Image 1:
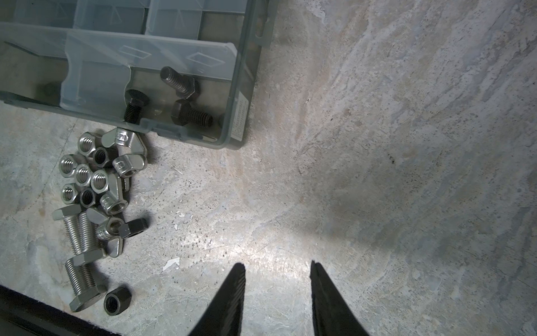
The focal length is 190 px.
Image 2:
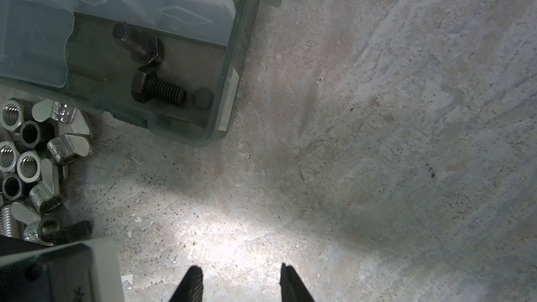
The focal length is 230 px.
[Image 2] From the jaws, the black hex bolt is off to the left as seen in the photo.
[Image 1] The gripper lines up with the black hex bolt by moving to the left.
